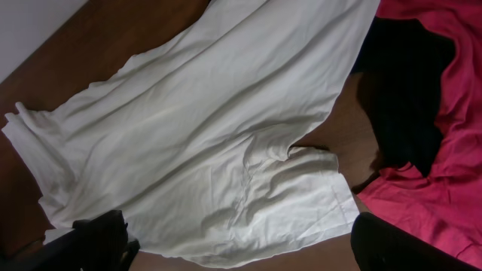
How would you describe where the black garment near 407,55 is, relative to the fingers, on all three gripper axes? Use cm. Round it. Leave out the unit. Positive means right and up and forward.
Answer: (20, 4, 23)
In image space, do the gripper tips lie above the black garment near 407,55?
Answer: No
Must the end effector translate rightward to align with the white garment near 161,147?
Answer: No
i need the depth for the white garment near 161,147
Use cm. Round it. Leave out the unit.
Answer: 42
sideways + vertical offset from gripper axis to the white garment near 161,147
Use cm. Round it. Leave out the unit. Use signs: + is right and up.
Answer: (-13, -12)
